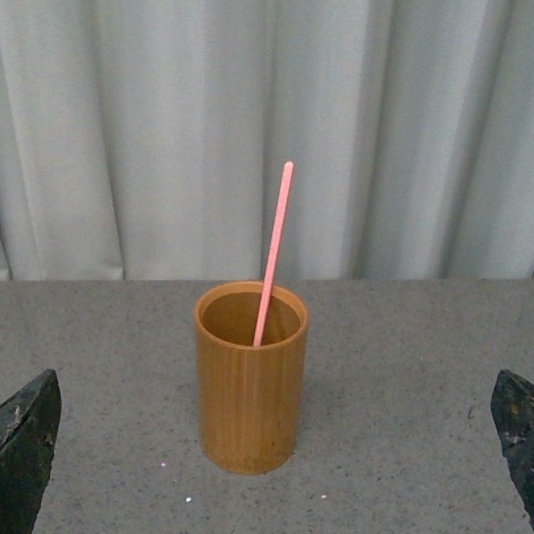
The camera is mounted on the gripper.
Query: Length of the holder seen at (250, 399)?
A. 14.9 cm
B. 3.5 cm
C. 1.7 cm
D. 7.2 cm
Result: A
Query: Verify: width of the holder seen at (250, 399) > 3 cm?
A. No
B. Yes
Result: B
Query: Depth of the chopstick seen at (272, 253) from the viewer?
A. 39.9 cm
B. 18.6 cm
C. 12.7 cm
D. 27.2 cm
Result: A
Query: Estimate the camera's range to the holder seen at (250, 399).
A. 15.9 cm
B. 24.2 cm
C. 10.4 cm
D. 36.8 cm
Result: D
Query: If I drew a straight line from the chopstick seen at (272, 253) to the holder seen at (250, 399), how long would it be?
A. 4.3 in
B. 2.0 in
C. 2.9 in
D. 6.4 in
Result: A
